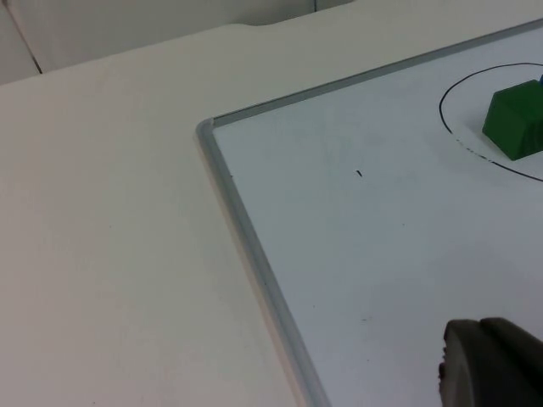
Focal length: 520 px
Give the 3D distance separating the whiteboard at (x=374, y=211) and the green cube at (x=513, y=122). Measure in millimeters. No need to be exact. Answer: 154 mm
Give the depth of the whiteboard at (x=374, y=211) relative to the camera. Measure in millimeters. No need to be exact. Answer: 490 mm
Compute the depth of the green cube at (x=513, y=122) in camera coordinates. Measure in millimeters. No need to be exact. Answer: 491 mm
